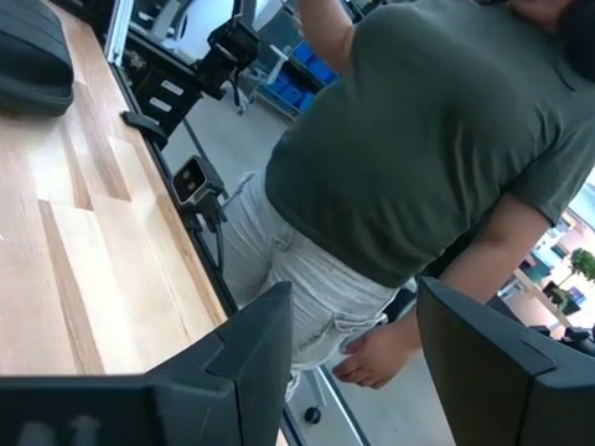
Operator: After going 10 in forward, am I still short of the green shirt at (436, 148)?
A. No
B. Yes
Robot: B.
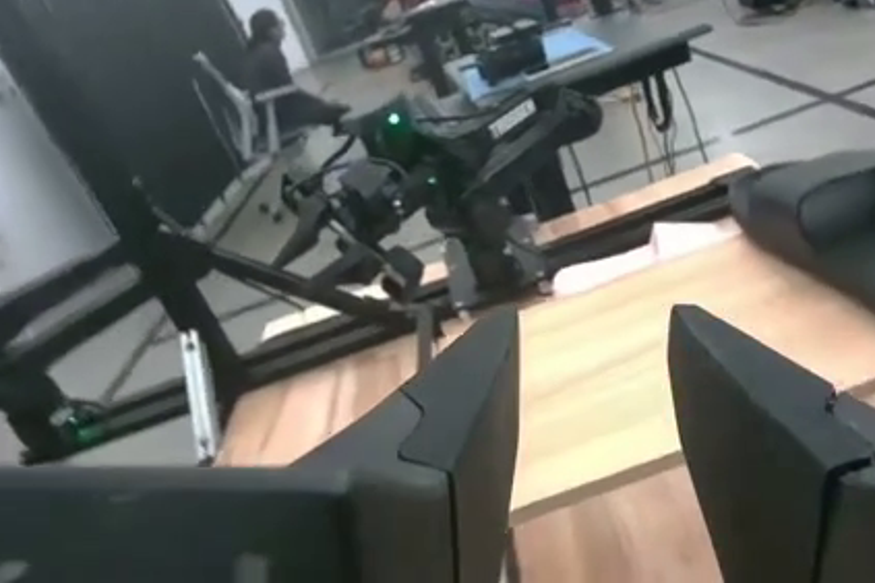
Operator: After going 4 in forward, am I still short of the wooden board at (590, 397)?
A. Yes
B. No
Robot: A.
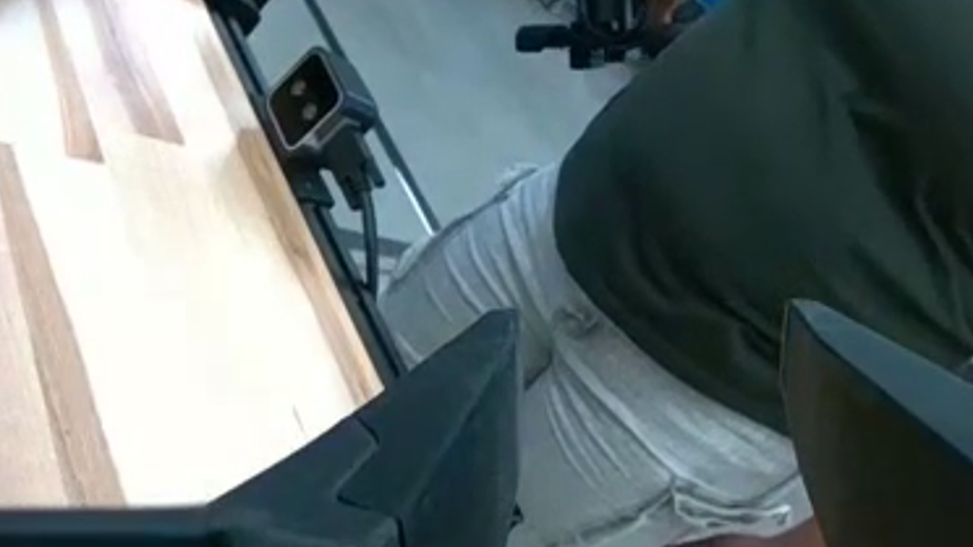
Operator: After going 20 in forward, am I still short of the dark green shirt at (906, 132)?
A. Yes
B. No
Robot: B.
